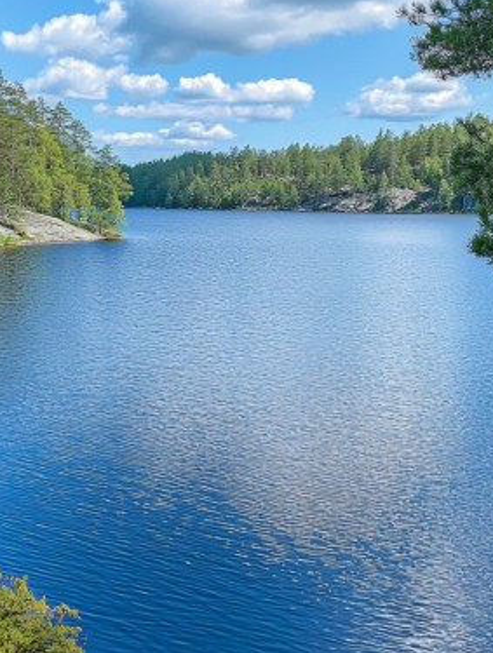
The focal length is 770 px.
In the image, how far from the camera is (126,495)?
16.0 m

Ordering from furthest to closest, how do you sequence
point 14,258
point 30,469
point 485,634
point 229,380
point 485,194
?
point 14,258 → point 229,380 → point 30,469 → point 485,634 → point 485,194

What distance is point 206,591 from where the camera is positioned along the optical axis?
41.9ft

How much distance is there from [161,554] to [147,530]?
90 cm

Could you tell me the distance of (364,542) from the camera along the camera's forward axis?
14.5 metres

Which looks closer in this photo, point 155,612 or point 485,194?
point 485,194

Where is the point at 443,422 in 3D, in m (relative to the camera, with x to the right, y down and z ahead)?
(5.29, 2.53, 21.42)

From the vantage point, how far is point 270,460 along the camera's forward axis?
18.0 m

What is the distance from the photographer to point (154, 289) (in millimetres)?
43212

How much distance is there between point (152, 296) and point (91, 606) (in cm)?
2917

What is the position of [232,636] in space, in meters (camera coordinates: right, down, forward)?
(-0.22, 4.49, 11.78)

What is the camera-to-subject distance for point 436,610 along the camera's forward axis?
1260cm

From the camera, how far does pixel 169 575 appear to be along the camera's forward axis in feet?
43.1

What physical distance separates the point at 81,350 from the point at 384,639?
18.3 meters

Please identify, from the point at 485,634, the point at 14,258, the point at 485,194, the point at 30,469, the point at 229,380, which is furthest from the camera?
the point at 14,258

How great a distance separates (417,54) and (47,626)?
7.14m

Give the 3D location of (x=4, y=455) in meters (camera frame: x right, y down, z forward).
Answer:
(-5.56, 2.93, 17.74)

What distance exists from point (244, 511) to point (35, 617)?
8.12 meters

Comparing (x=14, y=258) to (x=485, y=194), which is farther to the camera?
(x=14, y=258)

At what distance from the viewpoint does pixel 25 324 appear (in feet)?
102

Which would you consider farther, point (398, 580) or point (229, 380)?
point (229, 380)

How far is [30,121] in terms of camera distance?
76088 mm

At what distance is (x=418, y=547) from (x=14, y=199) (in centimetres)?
6488
